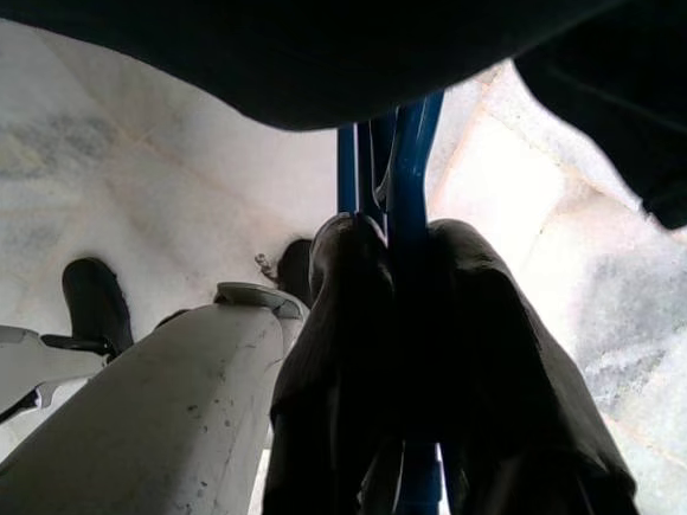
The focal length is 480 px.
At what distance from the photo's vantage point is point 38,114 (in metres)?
0.619

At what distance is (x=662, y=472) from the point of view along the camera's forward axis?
662 mm

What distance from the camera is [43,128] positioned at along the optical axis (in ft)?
2.036

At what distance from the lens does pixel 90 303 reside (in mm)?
618

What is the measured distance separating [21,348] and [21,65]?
1.214ft

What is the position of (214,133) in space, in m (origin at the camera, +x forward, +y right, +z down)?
(0.606, -0.164, -0.159)

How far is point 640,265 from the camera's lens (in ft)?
2.078

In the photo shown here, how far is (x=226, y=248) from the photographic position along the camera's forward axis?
62.7cm

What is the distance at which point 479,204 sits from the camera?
0.622 m

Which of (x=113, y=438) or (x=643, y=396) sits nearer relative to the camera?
(x=113, y=438)

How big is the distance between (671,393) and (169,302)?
0.694 meters

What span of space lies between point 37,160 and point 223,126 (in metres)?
0.254

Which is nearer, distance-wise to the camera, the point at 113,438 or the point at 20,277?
the point at 113,438

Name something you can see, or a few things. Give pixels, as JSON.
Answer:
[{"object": "blue hanger", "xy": [404, 160]}]

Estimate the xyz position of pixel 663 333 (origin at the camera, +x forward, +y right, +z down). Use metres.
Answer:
(0.642, 0.437, 0.103)

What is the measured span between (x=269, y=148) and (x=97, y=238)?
0.259 m

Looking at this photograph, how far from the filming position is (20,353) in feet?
1.670
